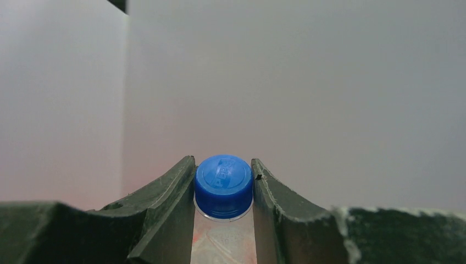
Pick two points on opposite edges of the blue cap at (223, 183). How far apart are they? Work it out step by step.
Physical size ≈ 3.2 cm
Opposite edges: (223, 154), (223, 218)
Size in pixels = 218 - 154 = 64 px
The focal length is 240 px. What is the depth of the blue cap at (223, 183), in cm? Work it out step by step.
Depth = focal length · physical size / size in pixels = 240 · 3.2 / 64 = 12.0 cm
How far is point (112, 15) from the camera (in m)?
0.629
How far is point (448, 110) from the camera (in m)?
0.560
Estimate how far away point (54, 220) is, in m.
0.034
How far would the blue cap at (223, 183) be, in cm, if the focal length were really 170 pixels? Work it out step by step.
Depth = focal length · physical size / size in pixels = 170 · 3.2 / 64 = 8.5 cm
